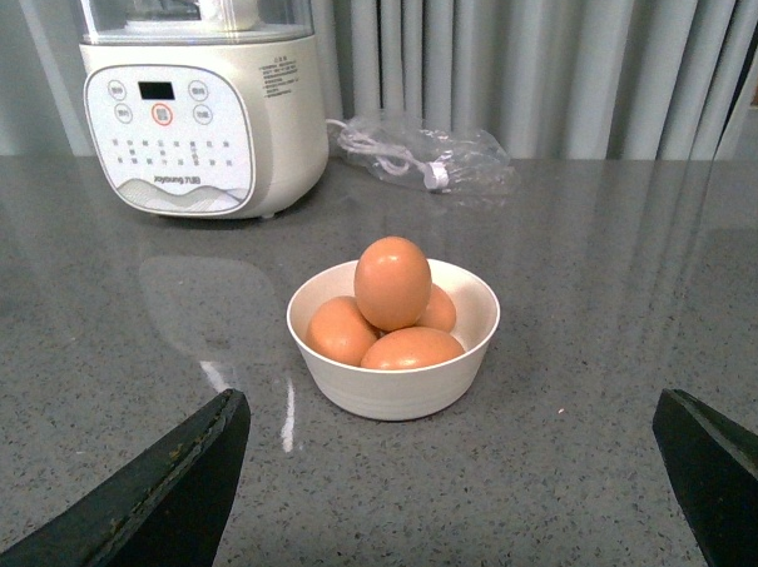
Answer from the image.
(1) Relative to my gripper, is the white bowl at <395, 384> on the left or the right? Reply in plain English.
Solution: From the hand's current position, the white bowl at <395, 384> is to the left.
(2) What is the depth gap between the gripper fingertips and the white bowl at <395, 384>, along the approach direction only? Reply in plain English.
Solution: Only counting the approach direction, the white bowl at <395, 384> is forward of the fingertip plane by 4.2 in.
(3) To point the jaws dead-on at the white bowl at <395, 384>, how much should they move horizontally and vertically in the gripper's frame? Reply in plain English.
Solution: The alignment correction needed for the white bowl at <395, 384> in the gripper's frame is 0.5 in to the left and 3.4 in down.
